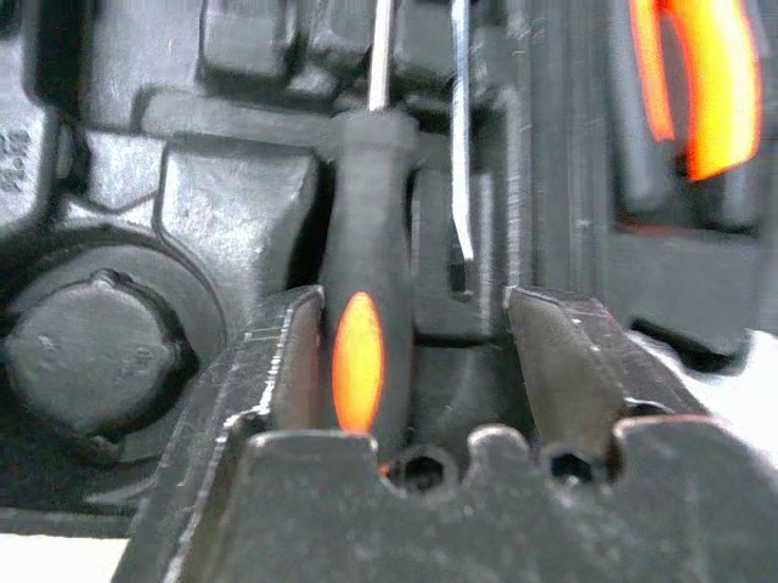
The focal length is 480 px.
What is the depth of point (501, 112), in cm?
12.2
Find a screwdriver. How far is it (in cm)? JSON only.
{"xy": [361, 329], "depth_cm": 9.6}
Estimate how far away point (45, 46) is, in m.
0.102
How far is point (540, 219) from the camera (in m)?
0.119
